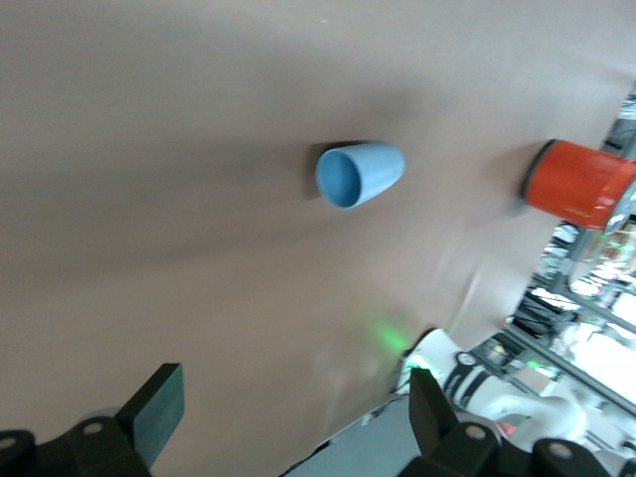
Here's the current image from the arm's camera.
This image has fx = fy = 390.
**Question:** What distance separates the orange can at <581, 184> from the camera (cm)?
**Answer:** About 87.1 cm

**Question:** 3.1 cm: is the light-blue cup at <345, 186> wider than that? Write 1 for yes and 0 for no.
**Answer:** 1

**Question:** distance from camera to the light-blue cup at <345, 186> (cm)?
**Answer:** About 51.0 cm

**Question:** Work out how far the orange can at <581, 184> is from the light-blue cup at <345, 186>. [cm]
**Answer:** About 67.1 cm

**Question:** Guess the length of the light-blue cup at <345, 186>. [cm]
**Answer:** About 12.3 cm

